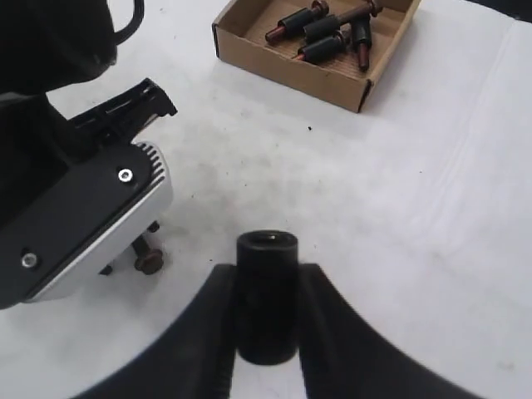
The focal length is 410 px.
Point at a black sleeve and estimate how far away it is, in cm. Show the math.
Pixel: (264, 293)
Endpoints: (262, 365), (268, 230)
Span in pixels = √((268 - 262)² + (365 - 230)²) = 135 px
Physical span ≈ 3.6 cm
Distance = focal length · physical span / span in pixels = 410 · 3.6 / 135 = 10.9 cm
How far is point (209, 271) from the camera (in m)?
0.30
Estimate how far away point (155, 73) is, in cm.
38.5
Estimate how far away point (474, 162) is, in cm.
34.8
